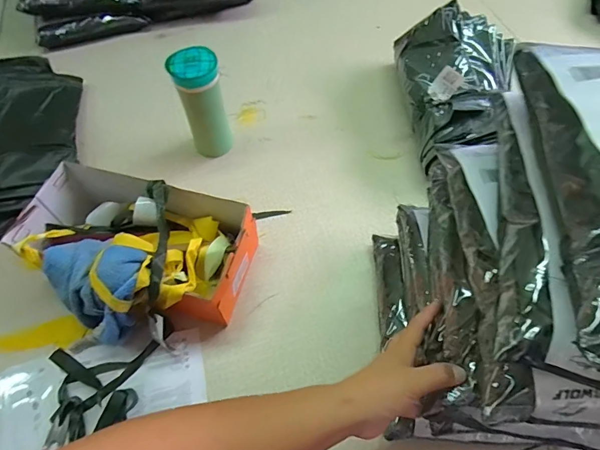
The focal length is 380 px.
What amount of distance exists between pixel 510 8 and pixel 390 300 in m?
0.97

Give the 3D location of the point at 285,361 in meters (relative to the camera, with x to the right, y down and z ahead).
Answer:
(-0.020, 0.192, 0.539)

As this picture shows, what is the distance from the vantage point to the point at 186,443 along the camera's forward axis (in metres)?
0.28

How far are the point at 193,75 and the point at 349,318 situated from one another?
0.44m

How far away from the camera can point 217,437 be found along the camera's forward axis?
0.30m

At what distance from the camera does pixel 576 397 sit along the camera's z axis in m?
0.28

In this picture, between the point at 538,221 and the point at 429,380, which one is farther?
the point at 429,380

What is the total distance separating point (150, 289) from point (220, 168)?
302 mm

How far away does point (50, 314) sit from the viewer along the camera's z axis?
596mm

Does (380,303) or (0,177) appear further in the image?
(0,177)

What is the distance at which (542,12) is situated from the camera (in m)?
1.02

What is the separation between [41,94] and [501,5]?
3.865ft

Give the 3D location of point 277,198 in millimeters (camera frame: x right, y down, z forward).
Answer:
(-40, -47, 689)

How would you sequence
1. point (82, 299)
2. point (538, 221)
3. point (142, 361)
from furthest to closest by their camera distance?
1. point (142, 361)
2. point (82, 299)
3. point (538, 221)

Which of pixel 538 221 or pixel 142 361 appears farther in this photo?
pixel 142 361

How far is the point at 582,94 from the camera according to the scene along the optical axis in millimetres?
282

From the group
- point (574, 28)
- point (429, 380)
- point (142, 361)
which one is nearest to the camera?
point (429, 380)

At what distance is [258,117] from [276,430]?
0.62 metres

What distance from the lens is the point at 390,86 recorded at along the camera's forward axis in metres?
0.83

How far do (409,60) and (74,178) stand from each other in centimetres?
65.5

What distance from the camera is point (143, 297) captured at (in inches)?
19.19

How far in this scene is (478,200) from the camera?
1.192ft

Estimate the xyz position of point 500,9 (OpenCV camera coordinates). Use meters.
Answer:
(0.548, -0.589, 1.047)
